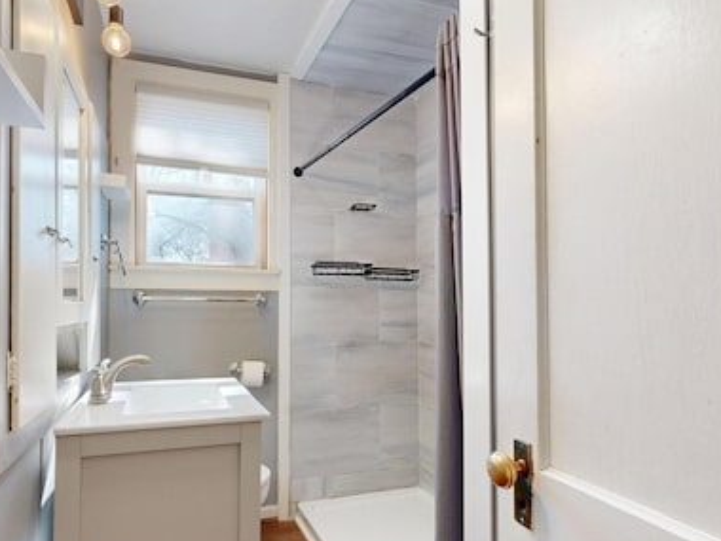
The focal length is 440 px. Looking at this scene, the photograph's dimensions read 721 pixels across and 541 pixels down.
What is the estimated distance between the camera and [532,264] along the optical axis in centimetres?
77

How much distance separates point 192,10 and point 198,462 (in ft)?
6.74

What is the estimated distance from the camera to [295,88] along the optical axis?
2.74m

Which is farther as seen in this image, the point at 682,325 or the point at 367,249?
the point at 367,249

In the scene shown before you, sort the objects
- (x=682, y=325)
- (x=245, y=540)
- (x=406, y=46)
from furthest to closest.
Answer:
(x=406, y=46) → (x=245, y=540) → (x=682, y=325)

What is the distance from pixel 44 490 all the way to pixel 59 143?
3.27ft

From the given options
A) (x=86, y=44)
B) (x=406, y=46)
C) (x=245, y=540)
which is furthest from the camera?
(x=406, y=46)

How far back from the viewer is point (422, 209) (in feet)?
9.73

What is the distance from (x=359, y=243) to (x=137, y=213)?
4.33ft

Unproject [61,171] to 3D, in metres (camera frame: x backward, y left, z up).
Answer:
(-1.25, 0.89, 0.29)

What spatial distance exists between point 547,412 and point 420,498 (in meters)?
2.30

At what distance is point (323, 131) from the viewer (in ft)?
9.18

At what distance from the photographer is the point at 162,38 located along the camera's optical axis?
7.65 feet

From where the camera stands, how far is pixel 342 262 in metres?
2.73

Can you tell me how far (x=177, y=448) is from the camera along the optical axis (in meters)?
1.21

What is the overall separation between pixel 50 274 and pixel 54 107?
0.47 m

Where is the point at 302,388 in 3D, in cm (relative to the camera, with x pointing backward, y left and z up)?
(-259, 36, -71)

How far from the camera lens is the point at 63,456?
1.08 meters

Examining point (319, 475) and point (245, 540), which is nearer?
point (245, 540)

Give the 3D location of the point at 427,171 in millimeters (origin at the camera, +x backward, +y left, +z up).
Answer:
(-2931, -399, 617)

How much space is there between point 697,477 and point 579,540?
0.20 meters

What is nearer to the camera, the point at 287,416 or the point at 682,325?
the point at 682,325

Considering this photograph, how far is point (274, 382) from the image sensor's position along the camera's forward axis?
8.39 feet
